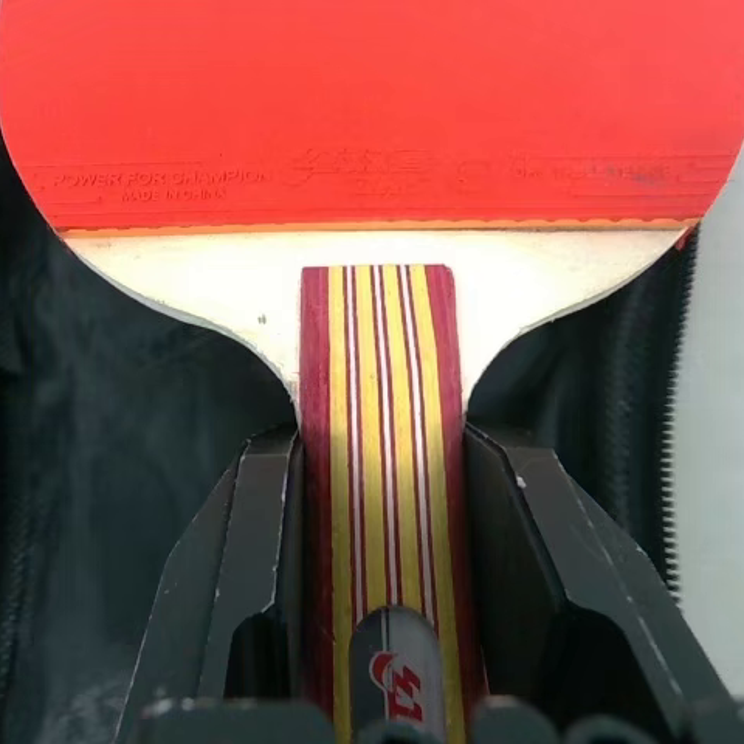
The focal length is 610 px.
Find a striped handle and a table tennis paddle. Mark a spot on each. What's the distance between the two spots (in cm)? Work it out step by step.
Striped handle: pixel (394, 651), depth ≈ 7.8 cm
Table tennis paddle: pixel (374, 189), depth ≈ 10.3 cm
Gap across the image ≈ 6.6 cm
Depth gap = 10.3 - 7.8 = 2.5 cm
Distance = √(gap across the image² + depth gap²) = √(6.6² + 2.5²) = 7.1 cm
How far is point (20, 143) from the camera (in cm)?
10.4
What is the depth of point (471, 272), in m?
0.100
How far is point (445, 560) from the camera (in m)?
0.080
